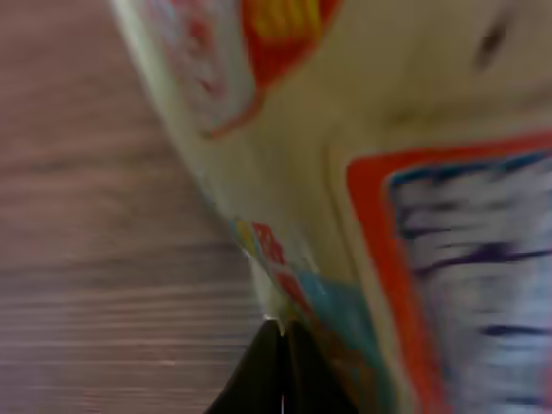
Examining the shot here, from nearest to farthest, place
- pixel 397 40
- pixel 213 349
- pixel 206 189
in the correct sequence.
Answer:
1. pixel 397 40
2. pixel 206 189
3. pixel 213 349

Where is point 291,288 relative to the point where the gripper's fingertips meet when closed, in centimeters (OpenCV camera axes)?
(0.3, -1.1, 1.4)

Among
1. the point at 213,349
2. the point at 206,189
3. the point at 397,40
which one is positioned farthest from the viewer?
the point at 213,349

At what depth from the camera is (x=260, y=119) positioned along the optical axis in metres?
0.094

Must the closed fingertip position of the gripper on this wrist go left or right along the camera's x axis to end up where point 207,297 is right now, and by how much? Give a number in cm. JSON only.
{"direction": "left", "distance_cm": 2.3}

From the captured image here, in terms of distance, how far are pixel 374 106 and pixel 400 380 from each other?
82 millimetres

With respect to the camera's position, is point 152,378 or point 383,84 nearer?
point 383,84

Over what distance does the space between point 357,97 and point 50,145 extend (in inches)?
3.47

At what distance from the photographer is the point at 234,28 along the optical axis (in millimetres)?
87

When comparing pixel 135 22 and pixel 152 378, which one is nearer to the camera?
pixel 135 22

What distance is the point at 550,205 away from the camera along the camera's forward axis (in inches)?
3.37

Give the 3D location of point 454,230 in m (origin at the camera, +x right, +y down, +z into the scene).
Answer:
(0.045, 0.006, 0.092)

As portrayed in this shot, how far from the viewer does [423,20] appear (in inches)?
3.07

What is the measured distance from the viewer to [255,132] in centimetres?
9.6

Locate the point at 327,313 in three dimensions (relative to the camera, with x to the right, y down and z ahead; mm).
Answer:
(15, 31, 107)

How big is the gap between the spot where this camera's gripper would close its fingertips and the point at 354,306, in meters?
0.025

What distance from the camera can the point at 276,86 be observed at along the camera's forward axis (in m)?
0.091

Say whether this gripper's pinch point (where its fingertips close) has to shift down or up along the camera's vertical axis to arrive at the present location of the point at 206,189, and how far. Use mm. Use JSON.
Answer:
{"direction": "up", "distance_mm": 39}

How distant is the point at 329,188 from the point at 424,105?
0.097 ft

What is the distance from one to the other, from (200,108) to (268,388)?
68 mm

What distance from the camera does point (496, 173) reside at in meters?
0.085

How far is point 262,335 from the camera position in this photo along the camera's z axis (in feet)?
0.273

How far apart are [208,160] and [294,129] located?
25mm

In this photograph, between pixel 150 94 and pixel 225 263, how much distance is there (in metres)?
0.052

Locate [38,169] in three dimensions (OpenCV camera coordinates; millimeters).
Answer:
(-72, -11, 113)

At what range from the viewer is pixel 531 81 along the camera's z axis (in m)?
0.077
